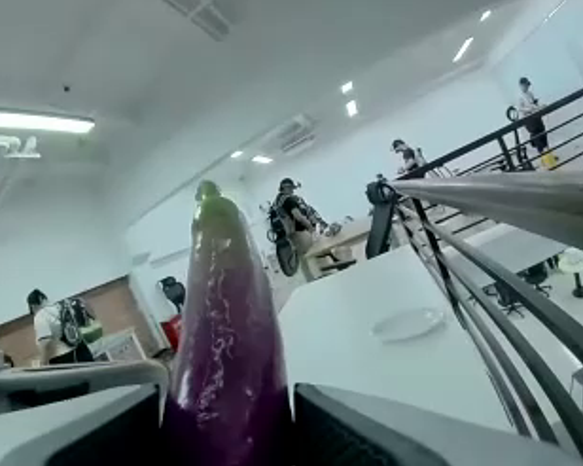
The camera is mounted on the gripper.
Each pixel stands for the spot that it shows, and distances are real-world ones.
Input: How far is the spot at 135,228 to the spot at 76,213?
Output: 1.02 meters
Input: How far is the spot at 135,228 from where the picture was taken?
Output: 4.19 meters
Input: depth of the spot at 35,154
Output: 1.97 meters
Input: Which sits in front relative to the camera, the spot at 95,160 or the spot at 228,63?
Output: the spot at 228,63
